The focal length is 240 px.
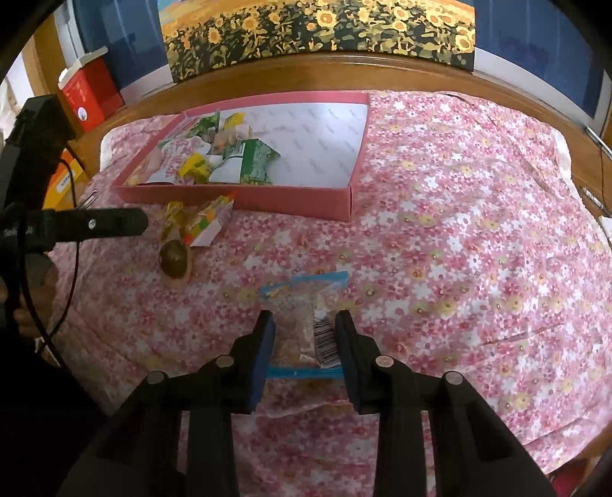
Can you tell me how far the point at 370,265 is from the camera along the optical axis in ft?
0.469

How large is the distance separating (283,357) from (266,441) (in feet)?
0.160

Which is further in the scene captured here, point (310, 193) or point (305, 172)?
point (305, 172)

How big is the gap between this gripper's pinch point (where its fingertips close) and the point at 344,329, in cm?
3.3

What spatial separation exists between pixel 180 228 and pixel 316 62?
0.271m

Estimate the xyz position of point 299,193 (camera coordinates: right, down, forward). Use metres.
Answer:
(-0.005, -0.041, 0.148)

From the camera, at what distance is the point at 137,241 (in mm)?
184

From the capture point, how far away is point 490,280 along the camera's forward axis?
123mm

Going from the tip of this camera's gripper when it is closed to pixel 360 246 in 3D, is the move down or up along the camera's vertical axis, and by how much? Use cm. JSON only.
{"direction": "up", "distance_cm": 4.3}

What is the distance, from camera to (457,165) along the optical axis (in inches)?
7.24

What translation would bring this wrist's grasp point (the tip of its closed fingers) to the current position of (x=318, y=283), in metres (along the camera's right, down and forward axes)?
(0.006, -0.020, 0.010)

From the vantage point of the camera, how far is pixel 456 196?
0.164 metres

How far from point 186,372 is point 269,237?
0.107 metres

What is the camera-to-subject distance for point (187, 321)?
13.5 cm

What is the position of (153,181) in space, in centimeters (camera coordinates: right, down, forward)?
(-14.9, -7.4, 18.6)

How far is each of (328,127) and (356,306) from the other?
197 mm

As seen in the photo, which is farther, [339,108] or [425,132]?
[339,108]

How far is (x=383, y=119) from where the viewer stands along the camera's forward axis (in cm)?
23.4

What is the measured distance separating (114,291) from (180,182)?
117mm

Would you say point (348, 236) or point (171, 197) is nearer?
point (348, 236)

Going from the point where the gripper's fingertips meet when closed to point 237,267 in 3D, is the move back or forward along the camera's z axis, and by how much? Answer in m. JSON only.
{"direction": "forward", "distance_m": 0.026}

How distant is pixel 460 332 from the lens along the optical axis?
110 millimetres

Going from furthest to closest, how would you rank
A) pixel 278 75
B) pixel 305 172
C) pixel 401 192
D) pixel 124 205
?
pixel 278 75, pixel 124 205, pixel 305 172, pixel 401 192

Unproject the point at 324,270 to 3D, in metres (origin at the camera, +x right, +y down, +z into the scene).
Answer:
(0.011, 0.008, 0.146)

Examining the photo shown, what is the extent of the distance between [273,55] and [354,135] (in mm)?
204

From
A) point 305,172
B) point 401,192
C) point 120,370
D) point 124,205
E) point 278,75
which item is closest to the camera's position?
point 120,370

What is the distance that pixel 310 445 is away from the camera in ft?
0.293
